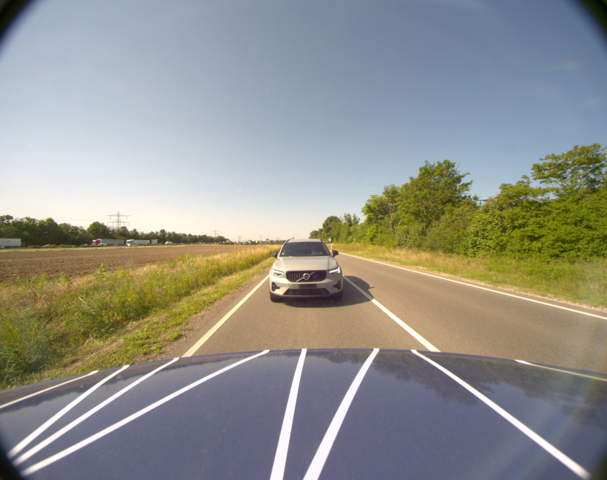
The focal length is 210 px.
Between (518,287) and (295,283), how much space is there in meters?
7.80

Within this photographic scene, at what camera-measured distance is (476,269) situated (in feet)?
33.4

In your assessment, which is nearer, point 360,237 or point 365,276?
point 365,276

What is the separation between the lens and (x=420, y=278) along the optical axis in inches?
356

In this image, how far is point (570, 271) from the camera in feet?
22.6

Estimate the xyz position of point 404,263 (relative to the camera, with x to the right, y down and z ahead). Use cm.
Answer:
(670, 144, 1426)

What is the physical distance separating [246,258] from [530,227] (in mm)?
15833

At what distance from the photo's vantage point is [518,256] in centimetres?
908

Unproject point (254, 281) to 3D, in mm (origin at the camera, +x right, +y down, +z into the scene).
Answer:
(-2186, 1700, 9359)

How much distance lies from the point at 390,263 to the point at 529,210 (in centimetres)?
761

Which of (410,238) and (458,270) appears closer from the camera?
(458,270)

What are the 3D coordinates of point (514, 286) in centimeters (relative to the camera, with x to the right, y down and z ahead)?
(693, 147, 705)

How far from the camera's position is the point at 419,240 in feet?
56.5

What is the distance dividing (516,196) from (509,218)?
3.21ft

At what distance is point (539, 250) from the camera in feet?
27.8

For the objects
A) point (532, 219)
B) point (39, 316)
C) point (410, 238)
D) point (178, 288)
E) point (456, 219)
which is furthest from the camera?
point (410, 238)

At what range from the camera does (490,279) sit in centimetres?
836

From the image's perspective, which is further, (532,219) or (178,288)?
(532,219)

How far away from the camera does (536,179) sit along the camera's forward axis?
856 centimetres

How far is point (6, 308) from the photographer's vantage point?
4.25m

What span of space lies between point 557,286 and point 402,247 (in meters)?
12.4

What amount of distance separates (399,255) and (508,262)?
28.3 feet

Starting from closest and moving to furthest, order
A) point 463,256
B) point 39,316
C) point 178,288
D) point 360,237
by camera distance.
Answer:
point 39,316
point 178,288
point 463,256
point 360,237
